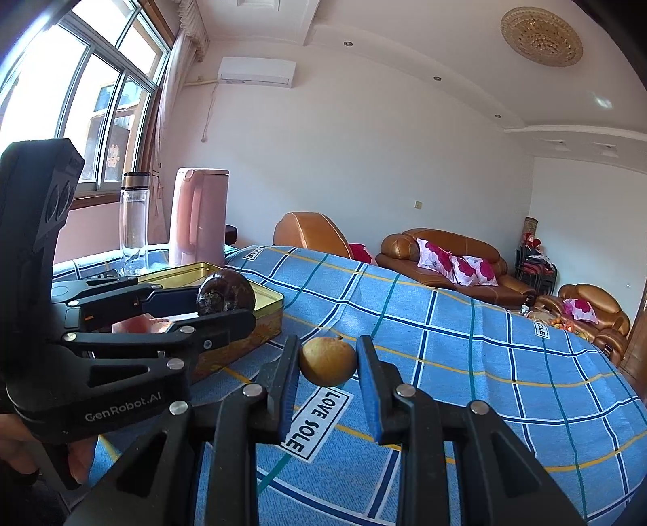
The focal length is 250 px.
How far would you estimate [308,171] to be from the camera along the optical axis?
2.406m

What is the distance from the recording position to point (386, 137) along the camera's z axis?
7.975 ft

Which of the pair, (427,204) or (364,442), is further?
(427,204)

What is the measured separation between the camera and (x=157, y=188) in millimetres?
1830

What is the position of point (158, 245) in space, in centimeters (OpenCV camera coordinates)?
(-44.6, -8.7, 54.8)

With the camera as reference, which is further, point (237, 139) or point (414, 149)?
point (414, 149)

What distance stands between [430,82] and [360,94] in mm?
1029

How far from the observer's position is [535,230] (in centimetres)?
312.8

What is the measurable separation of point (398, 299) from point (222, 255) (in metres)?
0.394

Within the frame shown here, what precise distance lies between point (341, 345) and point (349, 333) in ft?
0.836

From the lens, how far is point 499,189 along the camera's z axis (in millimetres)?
2946

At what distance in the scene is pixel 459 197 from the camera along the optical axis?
2.852 m

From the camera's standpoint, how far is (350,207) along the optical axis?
262.5cm

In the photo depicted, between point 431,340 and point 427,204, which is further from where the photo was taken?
point 427,204

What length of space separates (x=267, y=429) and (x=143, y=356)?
0.208 feet

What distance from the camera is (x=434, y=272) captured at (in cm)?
223.0

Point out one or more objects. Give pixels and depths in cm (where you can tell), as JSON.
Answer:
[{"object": "tin tray", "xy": [267, 302]}, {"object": "maroon fruit", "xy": [225, 292], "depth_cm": 14.3}, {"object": "small yellow-brown fruit", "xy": [328, 360], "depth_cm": 10.4}]

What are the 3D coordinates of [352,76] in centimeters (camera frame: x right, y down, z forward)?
(29.6, -226.4, 209.5)
